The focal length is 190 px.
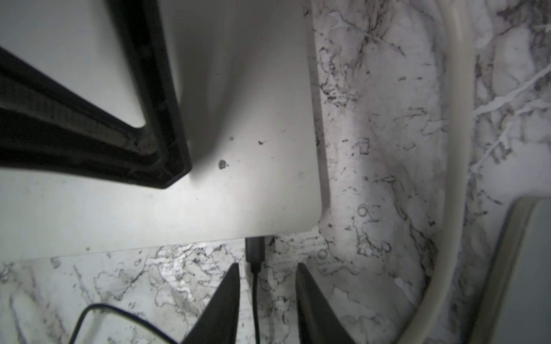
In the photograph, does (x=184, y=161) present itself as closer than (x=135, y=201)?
Yes

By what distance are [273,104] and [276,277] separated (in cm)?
8.8

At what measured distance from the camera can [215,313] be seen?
0.07 metres

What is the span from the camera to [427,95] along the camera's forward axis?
106mm

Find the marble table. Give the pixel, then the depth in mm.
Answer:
(372, 155), 108 mm

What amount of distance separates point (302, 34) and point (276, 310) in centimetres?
13.9

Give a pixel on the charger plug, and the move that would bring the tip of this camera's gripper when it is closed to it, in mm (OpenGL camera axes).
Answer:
[255,250], offset (-8, 11, -3)

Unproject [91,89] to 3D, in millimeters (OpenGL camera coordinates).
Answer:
(-86, 35, -94)

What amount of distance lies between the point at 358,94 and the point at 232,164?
0.08 m

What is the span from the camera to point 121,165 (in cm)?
6.4

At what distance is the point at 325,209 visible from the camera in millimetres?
109

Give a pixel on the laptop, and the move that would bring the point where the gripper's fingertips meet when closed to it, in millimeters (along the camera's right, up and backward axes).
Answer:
(238, 184), offset (-15, 43, 0)

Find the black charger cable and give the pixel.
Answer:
(255, 297)

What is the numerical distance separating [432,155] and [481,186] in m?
0.03

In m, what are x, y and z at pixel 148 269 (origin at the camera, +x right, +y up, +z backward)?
(-0.067, -0.054, -0.108)

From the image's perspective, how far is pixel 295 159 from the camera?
0.315ft

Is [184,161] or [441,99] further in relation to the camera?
[441,99]

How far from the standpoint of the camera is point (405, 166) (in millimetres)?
107

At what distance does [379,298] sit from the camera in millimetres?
108

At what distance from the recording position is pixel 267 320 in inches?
4.25

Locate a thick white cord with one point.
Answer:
(452, 134)
